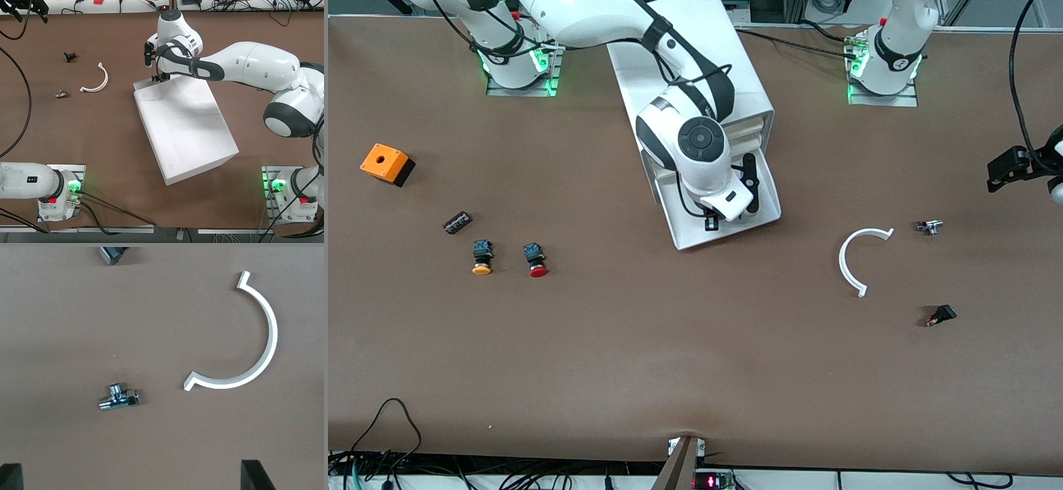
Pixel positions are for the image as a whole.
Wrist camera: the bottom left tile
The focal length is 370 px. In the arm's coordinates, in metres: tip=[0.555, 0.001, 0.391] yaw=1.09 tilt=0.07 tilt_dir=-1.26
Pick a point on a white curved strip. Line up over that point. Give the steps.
White curved strip: pixel (273, 333)
Going straight down, the gripper lands at: (163, 335)
Offset right in the image ≈ 0.158 m
Offset up in the image ≈ 0.004 m
Image right, in the arm's axes = (cos(yaw), sin(yaw)) = (cos(1.09), sin(1.09)) = (0.462, 0.887)
Image up, in the arm's axes = (-sin(yaw), cos(yaw)) = (-0.887, 0.462)
Move = offset right × image right + offset up × image up = 0.158 × (0.462, 0.887) + 0.004 × (-0.887, 0.462) = (0.069, 0.142) m
Target = tip + move = (0.555, 0.001) + (0.069, 0.142) = (0.624, 0.143) m
Length of the move = √(0.069² + 0.142²) = 0.158 m
Lined up before the move (within 0.02 m)? 0.158 ≥ 0.02, so no
